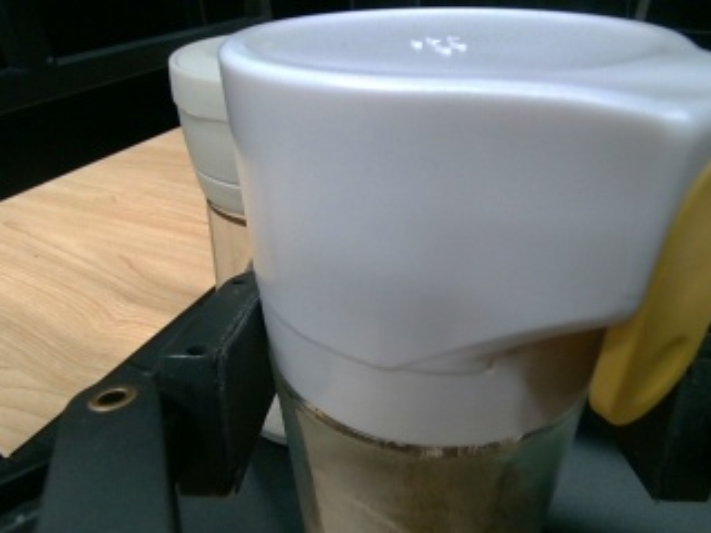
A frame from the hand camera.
<question>Give me the difference in range between the spot at [12, 365] and the spot at [172, 374], the first being farther.
(1) 0.18 metres
(2) 0.12 metres
(3) 0.27 metres
(4) 0.40 metres</question>
<answer>1</answer>
<question>How far off is the spot at [41, 243] from whoever took this picture?
(1) 0.34 metres
(2) 0.16 metres
(3) 0.72 metres
(4) 1.51 metres</question>
<answer>1</answer>
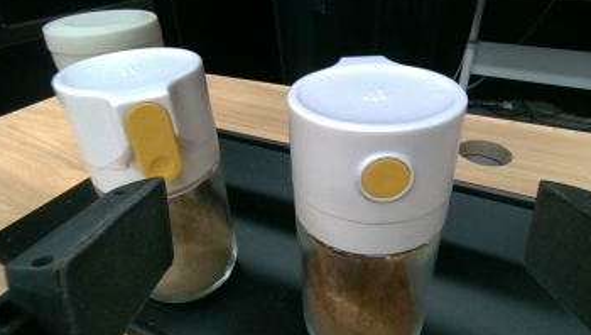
<question>Give me the difference in range between the spot at [490, 298] and the spot at [399, 334], the first being farther. A rough figure will do.</question>
<answer>0.04 metres.</answer>
<question>How far off is the spot at [93, 32] from whoever took this picture?
(1) 0.18 metres
(2) 0.38 metres
(3) 0.54 metres
(4) 0.26 metres</question>
<answer>1</answer>
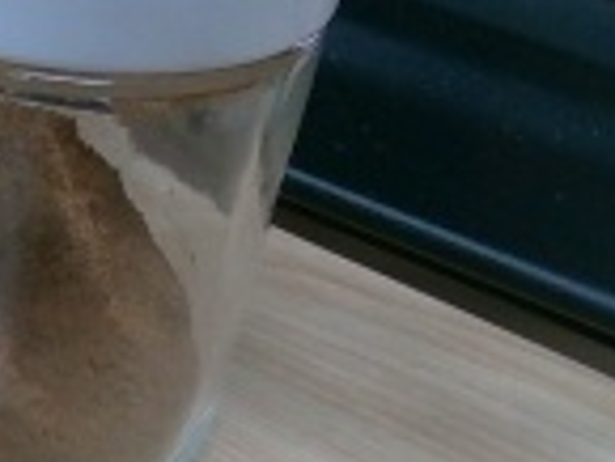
<question>How far off is the spot at [422, 14] from whoever took this picture?
(1) 0.61 metres
(2) 0.31 metres</question>
<answer>2</answer>
